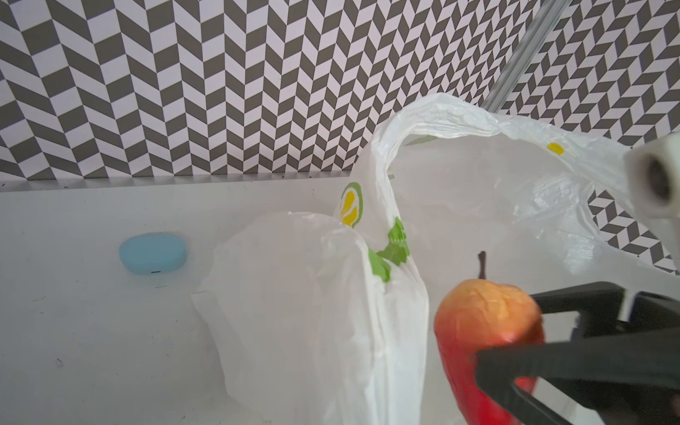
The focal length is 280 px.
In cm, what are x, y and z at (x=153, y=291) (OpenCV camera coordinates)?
(-20.8, 8.6, 32.5)

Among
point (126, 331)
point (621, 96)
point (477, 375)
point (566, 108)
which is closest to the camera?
point (477, 375)

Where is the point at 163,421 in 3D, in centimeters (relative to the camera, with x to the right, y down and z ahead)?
(-15.9, 17.7, 25.0)

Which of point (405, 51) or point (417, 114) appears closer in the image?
point (417, 114)

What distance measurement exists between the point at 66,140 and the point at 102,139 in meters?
0.033

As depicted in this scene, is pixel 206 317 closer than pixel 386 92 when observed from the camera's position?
Yes

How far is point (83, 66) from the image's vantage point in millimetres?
346

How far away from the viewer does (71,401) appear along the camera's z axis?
0.247m

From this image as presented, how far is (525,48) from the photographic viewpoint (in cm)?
57.5

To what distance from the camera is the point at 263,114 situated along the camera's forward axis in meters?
0.458

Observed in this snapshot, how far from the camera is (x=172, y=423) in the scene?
0.251 metres

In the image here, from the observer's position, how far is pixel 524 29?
55.4cm

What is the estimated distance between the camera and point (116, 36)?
34.0 cm

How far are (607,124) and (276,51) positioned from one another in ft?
1.961

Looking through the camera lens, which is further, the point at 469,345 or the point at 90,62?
the point at 90,62

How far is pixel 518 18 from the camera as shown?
1.744 ft

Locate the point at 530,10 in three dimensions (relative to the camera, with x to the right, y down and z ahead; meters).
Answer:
(0.367, -0.361, 0.528)

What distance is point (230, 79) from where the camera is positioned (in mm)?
408

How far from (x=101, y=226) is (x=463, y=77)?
0.651 m

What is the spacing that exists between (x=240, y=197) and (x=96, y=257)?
0.183 metres

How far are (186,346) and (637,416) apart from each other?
1.141 feet

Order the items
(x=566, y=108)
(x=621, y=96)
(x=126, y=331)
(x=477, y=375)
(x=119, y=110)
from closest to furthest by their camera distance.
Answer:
1. (x=477, y=375)
2. (x=126, y=331)
3. (x=119, y=110)
4. (x=621, y=96)
5. (x=566, y=108)

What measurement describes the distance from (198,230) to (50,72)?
8.04 inches
